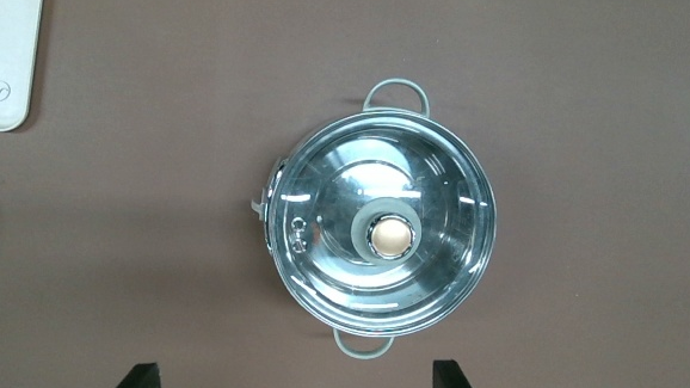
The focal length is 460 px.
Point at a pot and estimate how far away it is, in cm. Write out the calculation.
Location: (376, 211)
Opposite edges: (291, 291), (472, 154)
Apparent span = sqrt((472 - 291)**2 + (291 - 154)**2) = 227 px
Actual span ~ 24.3 cm
Depth = focal length * actual span / apparent span = 460 * 24.3 / 227 = 49.2 cm
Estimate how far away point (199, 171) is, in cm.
60.5
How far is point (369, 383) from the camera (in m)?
0.649
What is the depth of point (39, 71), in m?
0.581
